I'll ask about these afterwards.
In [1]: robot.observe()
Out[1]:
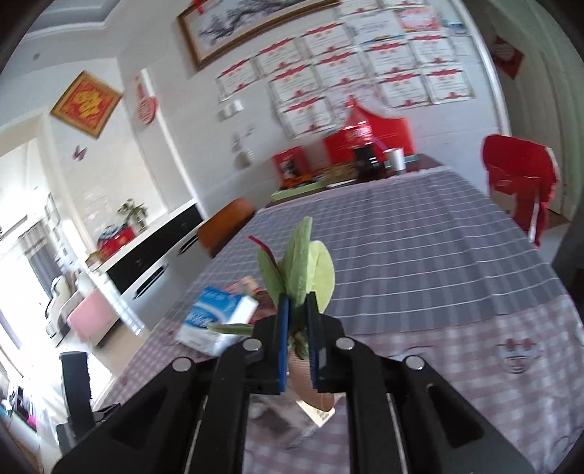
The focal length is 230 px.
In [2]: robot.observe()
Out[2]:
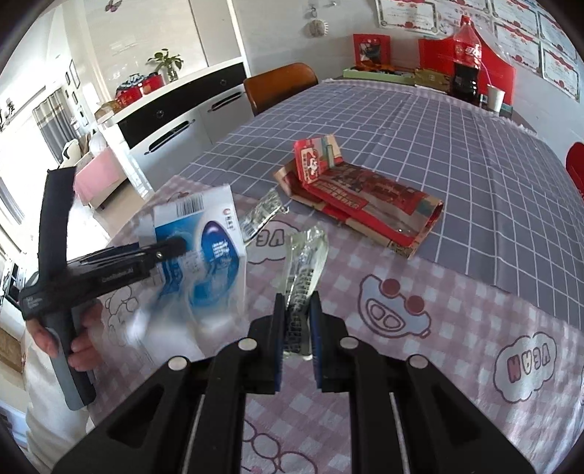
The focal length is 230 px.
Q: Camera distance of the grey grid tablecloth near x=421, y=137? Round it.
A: approx. 33 centimeters
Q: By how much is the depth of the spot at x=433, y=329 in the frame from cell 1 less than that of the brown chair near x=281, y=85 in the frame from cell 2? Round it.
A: 46 centimeters
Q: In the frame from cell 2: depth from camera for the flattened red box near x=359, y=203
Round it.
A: approx. 22 centimeters
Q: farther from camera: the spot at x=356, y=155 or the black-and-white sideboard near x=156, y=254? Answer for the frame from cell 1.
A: the black-and-white sideboard near x=156, y=254
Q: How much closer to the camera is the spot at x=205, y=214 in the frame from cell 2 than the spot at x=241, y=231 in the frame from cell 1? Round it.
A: 66 centimeters
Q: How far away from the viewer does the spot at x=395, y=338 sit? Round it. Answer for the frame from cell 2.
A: approx. 14 centimeters
